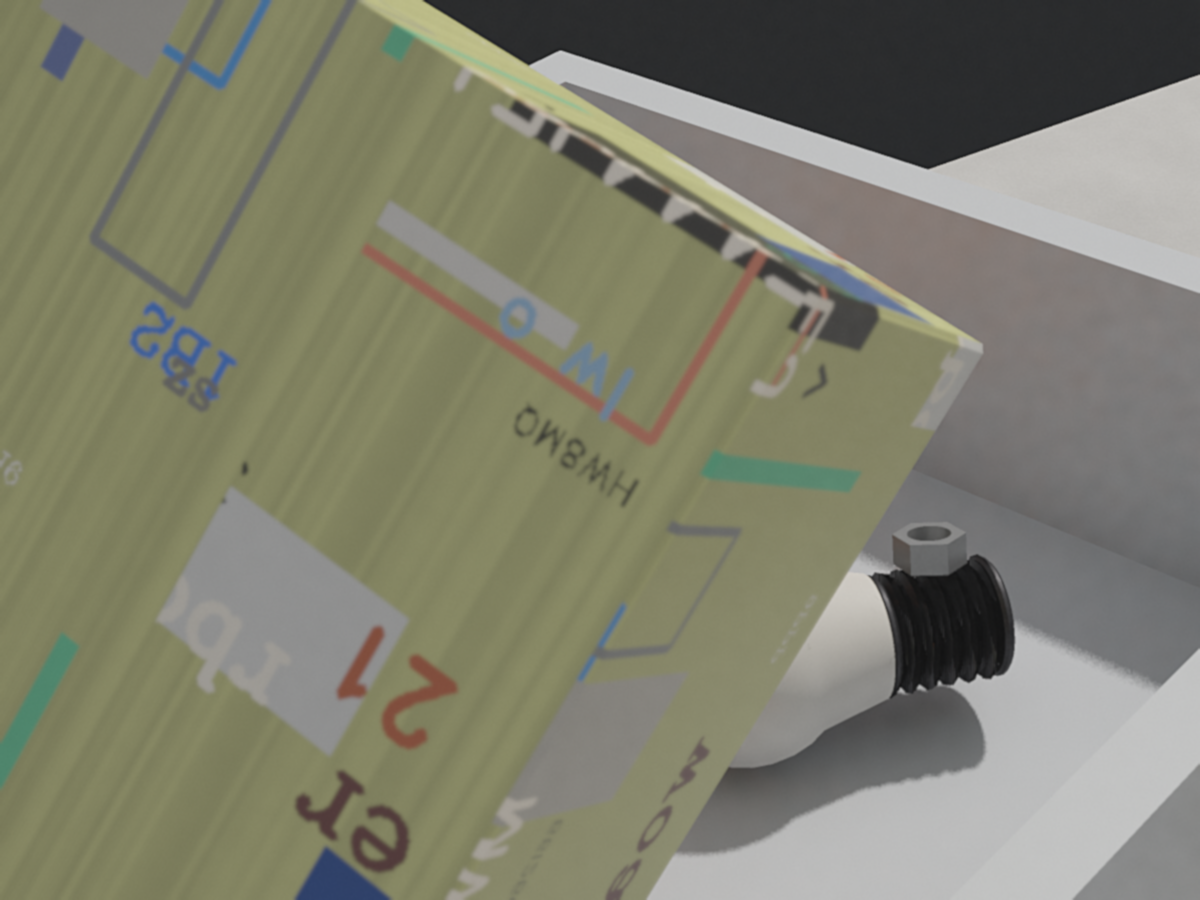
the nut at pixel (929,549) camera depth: 45.4cm
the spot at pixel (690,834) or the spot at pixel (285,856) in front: the spot at pixel (285,856)
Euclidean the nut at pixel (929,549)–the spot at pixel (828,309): 25.8cm
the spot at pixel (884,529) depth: 52.9cm
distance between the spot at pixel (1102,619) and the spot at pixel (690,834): 11.4cm
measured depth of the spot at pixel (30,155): 23.1cm
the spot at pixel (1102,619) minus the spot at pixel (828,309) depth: 29.7cm
